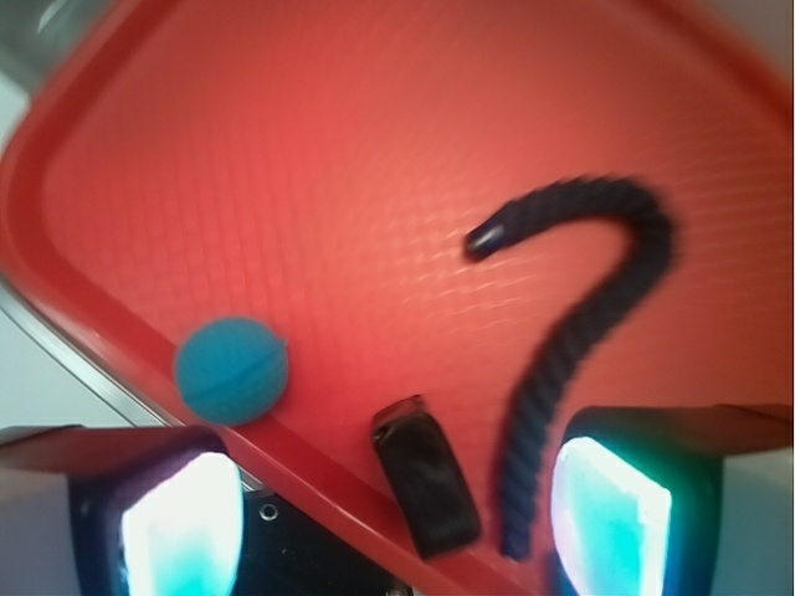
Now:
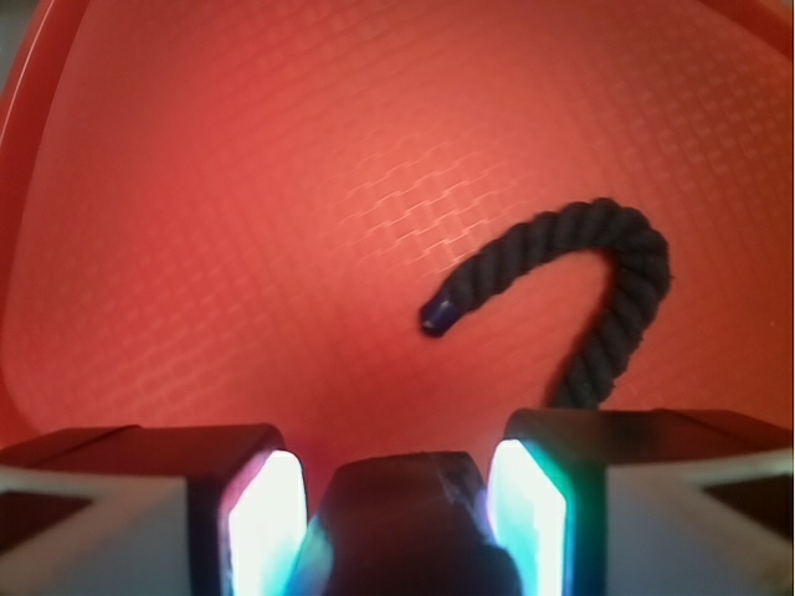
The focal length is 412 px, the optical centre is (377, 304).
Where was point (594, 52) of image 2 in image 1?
[647, 76]
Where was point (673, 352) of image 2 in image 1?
[670, 326]
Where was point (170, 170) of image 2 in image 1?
[287, 60]
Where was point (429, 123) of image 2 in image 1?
[510, 86]
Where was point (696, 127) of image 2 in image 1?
[715, 153]
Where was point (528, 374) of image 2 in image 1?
[545, 310]
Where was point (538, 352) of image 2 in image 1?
[558, 292]
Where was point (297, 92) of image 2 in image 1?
[411, 33]
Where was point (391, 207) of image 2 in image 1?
[464, 141]
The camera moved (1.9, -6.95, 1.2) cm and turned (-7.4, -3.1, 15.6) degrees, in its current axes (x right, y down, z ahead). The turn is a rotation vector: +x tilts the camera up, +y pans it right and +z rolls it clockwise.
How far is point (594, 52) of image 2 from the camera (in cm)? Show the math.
In image 1: (647, 76)
Lens distortion: too large to triangulate
Estimated depth ≈ 15.3 cm
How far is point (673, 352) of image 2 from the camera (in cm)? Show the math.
In image 1: (670, 326)
Lens distortion: too large to triangulate
Estimated depth ≈ 15.8 cm
